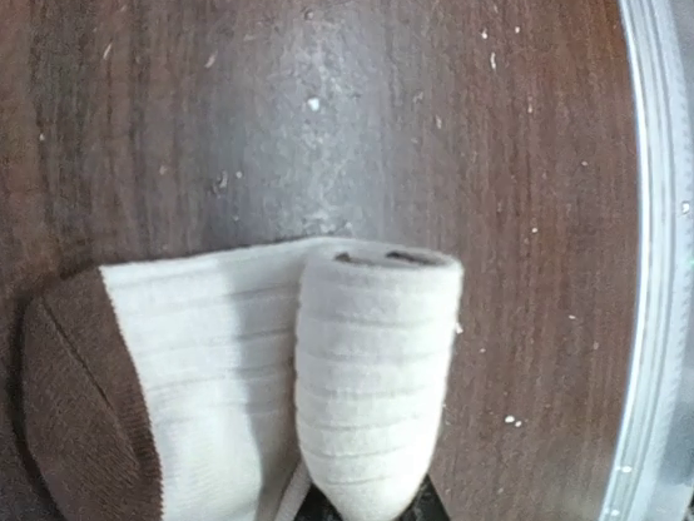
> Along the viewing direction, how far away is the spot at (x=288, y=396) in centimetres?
Approx. 8.7 centimetres
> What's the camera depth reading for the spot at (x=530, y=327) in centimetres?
Approx. 13.9 centimetres
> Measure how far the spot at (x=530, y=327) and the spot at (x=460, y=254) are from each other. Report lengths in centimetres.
Approx. 4.7 centimetres
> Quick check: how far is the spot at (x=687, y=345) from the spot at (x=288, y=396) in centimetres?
Approx. 36.6 centimetres
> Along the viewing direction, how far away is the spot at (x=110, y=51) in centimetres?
Approx. 6.6 centimetres
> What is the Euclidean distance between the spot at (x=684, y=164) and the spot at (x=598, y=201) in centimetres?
Approx. 17.4 centimetres
